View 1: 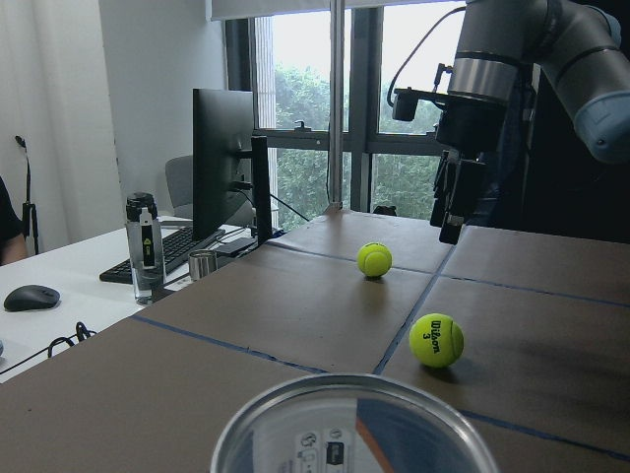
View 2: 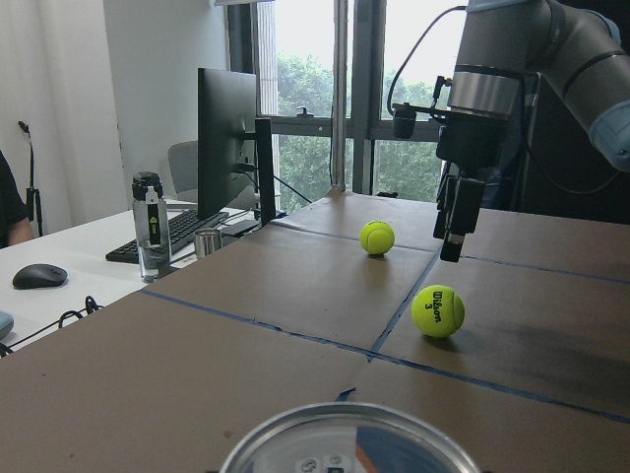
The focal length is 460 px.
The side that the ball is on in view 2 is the right.
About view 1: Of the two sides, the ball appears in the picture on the right.
